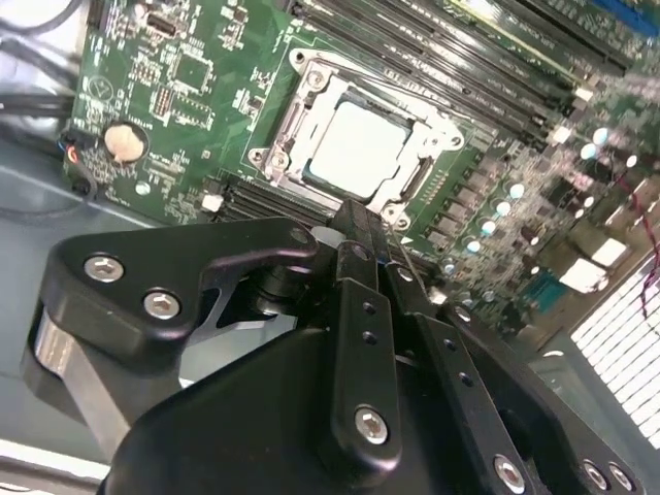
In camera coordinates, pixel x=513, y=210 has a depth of 248 millimetres.
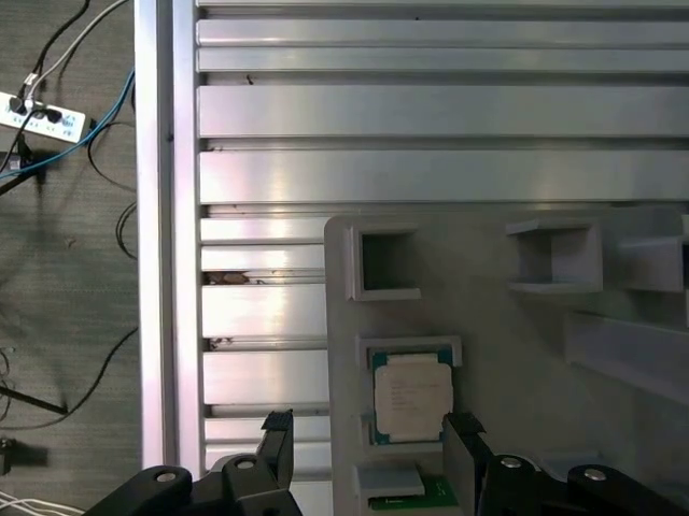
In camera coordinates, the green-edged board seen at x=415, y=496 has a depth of 231 millimetres.
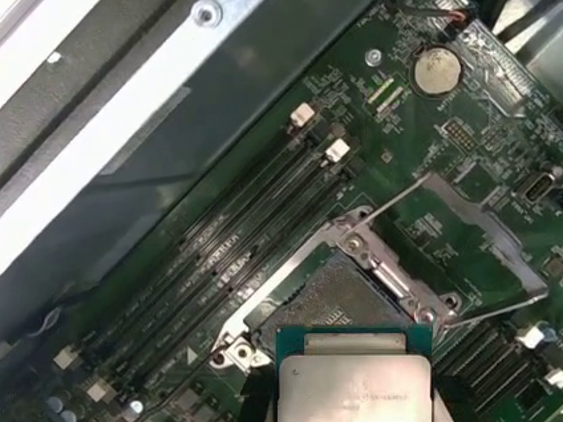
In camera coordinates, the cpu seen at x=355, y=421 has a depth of 143 millimetres.
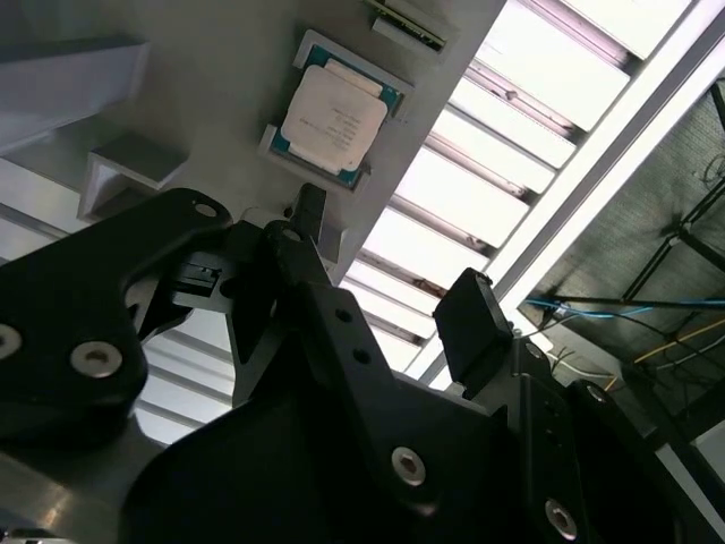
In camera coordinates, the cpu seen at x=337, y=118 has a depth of 216 millimetres.
